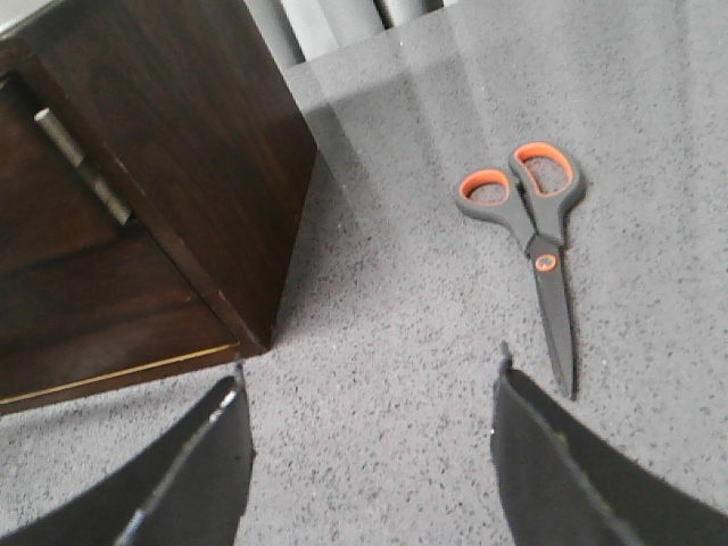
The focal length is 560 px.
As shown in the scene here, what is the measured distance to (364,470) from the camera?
0.265 m

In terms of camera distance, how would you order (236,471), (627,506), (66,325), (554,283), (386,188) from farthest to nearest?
1. (386,188)
2. (66,325)
3. (554,283)
4. (236,471)
5. (627,506)

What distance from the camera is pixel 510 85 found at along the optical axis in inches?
18.84

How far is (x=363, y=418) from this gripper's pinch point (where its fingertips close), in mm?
176

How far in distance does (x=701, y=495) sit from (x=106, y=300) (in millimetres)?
304

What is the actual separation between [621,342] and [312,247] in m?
0.229

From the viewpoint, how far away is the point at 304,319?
36.1 centimetres

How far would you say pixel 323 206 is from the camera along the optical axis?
17.91 inches

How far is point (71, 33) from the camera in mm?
258

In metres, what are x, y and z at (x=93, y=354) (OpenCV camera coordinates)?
(-0.175, 0.059, 0.358)

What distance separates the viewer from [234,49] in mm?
400

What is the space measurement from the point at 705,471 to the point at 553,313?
0.307 feet

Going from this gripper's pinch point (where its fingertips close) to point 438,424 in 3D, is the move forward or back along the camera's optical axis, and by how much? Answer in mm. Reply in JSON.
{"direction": "forward", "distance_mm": 150}

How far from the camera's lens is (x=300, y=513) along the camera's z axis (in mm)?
262

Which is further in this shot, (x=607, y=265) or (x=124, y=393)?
(x=124, y=393)

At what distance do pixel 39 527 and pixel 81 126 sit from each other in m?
0.228

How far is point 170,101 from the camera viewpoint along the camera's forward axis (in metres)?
0.315

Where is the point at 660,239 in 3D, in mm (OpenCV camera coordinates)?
(153, -11, 295)

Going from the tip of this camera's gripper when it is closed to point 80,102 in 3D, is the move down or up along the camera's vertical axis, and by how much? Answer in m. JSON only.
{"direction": "up", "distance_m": 0.103}

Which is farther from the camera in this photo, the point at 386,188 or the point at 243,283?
the point at 386,188

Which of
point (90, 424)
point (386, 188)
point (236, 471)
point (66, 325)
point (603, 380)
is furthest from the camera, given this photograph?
point (386, 188)

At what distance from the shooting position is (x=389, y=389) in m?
0.293

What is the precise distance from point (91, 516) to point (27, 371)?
364 mm

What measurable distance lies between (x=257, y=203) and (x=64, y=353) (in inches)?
6.13

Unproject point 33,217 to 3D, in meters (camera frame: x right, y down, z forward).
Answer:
(-0.169, -0.022, 0.284)

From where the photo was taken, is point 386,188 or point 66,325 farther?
point 386,188

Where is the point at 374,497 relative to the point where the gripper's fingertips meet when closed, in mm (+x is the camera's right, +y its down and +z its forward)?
(2, 75, 136)
